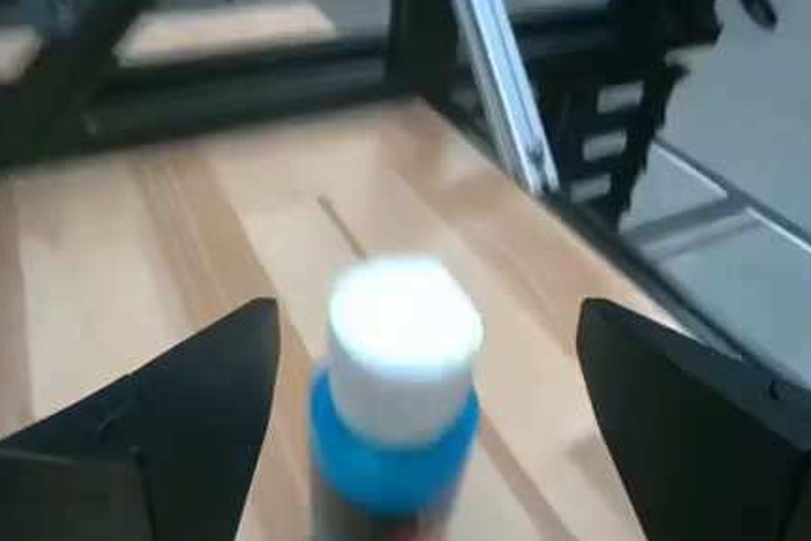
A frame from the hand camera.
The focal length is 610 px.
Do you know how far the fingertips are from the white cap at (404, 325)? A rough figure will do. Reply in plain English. The distance separating the white cap at (404, 325) from the fingertips is 1 cm.
